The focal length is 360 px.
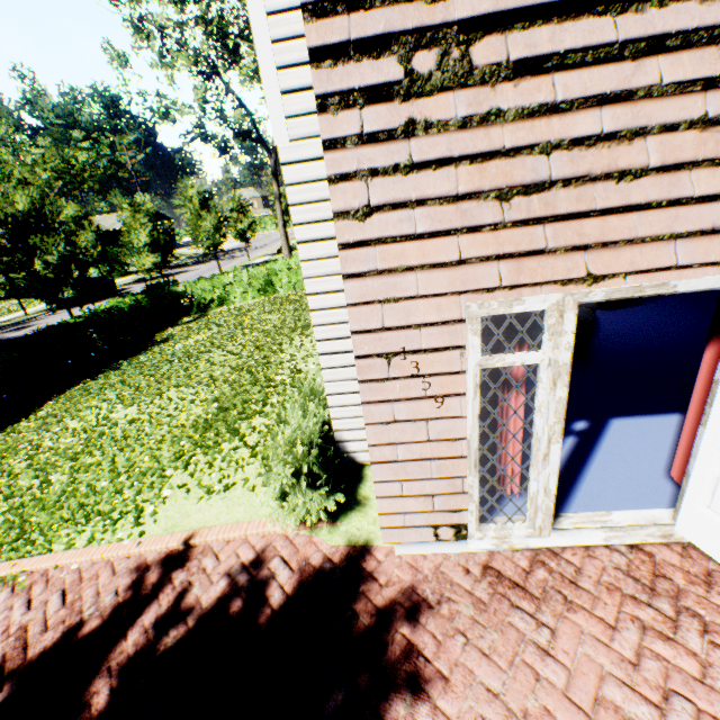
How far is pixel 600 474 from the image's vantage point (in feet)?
12.6

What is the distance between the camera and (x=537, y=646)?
2.75 metres

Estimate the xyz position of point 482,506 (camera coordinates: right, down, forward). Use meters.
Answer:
(1.24, 1.49, 3.66)

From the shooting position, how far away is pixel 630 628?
2754mm

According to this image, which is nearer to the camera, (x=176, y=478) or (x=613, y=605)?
(x=613, y=605)

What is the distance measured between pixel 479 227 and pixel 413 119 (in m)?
0.72

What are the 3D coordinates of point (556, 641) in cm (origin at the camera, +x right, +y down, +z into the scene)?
(150, 216, 276)

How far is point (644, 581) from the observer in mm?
3033

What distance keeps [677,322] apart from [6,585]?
11.4 meters

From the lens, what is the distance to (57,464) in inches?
273

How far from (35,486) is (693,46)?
9.57 metres

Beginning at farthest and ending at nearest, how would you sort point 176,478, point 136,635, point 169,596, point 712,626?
point 176,478 → point 169,596 → point 136,635 → point 712,626

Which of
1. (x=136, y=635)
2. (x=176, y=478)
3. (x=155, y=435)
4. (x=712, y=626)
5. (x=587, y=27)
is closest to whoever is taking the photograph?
(x=587, y=27)

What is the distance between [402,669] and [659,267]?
339cm

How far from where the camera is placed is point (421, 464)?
3.01 meters

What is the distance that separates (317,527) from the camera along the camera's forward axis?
4.09 m

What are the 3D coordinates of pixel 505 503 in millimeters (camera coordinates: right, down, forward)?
(1479, 1456, 3654)

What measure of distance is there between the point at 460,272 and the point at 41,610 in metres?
5.55

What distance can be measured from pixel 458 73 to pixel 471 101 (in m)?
0.15

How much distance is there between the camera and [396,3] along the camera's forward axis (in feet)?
5.92

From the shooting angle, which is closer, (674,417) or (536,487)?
(536,487)

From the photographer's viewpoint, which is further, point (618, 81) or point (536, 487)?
point (536, 487)

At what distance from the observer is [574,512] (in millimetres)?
3455
